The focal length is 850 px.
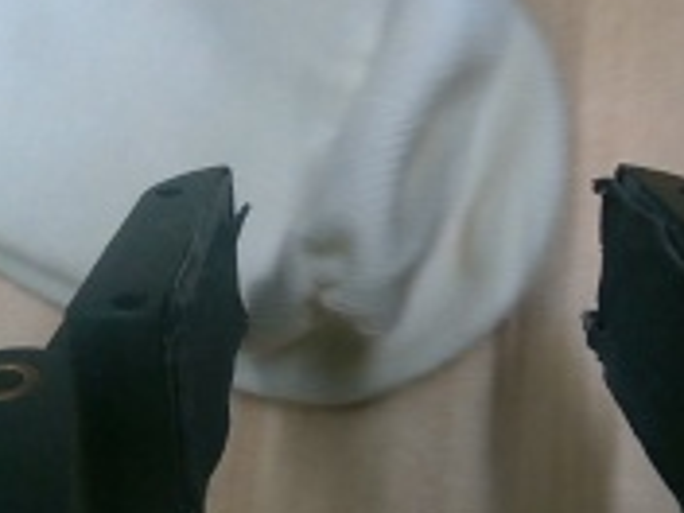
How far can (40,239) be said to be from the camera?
12.9cm

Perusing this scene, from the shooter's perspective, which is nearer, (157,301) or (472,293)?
(157,301)

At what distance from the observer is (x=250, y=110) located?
131mm

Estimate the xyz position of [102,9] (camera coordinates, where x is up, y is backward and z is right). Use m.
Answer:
(0.039, -0.136, -0.038)

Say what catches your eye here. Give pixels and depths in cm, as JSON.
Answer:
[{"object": "sock", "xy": [184, 64], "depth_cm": 13.4}]

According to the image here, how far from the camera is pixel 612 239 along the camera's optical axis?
10.0 cm

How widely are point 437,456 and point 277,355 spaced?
0.087 feet

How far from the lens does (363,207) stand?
0.12 m

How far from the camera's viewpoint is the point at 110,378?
0.242 feet

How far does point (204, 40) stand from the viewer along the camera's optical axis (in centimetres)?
13.4

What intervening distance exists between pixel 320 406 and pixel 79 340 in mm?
53

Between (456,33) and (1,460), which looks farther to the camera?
(456,33)

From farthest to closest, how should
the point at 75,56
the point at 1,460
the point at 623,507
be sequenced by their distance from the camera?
the point at 75,56, the point at 623,507, the point at 1,460

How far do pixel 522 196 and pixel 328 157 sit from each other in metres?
0.03

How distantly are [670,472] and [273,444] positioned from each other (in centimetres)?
5.4

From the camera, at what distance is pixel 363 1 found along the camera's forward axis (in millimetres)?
130

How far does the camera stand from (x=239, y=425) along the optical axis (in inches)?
4.73

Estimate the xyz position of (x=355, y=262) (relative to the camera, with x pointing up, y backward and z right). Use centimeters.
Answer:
(-0.1, -11.6, 0.2)
